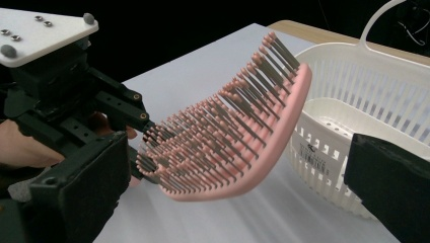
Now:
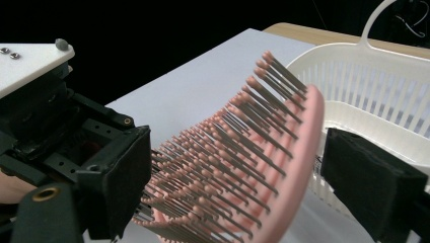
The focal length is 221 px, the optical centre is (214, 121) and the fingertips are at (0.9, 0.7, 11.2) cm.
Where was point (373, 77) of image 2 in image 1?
[368, 78]
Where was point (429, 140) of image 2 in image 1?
[423, 144]
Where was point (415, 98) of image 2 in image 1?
[404, 100]
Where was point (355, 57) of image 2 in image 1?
[353, 57]
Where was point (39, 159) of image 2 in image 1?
[55, 121]
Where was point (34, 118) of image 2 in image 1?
[56, 84]
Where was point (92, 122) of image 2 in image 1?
[105, 94]
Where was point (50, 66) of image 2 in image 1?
[77, 36]
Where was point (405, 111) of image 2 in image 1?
[401, 115]
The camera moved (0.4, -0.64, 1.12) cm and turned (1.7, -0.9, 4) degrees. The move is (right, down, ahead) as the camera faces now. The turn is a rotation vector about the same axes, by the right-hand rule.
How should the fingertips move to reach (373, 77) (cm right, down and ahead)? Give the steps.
Same point in image 1: (368, 78)
Lens distortion: small
Corrected for the turn = (368, 78) rotated by (-1.7, 0.9, -4) degrees = (369, 74)
Shift in x = 369 - 373 = -4 px, too small to triangulate
Depth ≈ 20.7 cm
Right of the camera ≈ 15.1 cm
Down from the camera ≈ -4.2 cm
Offset = (right, down, depth) - fingertips = (15.1, -4.2, 20.7) - (0.9, 0.7, 11.2) = (14.2, -4.9, 9.5) cm
Would closing now pinch that exact spot? no
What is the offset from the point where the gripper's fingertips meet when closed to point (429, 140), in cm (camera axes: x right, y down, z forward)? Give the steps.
Same point in image 1: (423, 144)
Lens distortion: small
Corrected for the turn = (423, 144) rotated by (-1.7, 0.9, -4) degrees = (432, 136)
Shift in y = 136 - 140 = -4 px, too small to triangulate
Depth ≈ 19.5 cm
Right of the camera = (x - centre x) · depth / focal length = (429 - 214) · 19.5 / 221 = 19.0 cm
Down from the camera = (y - centre y) · depth / focal length = (140 - 121) · 19.5 / 221 = 1.7 cm
Offset = (right, down, depth) - fingertips = (19.0, 1.7, 19.5) - (0.9, 0.7, 11.2) = (18.1, 1.0, 8.3) cm
Would closing now pinch that exact spot? no
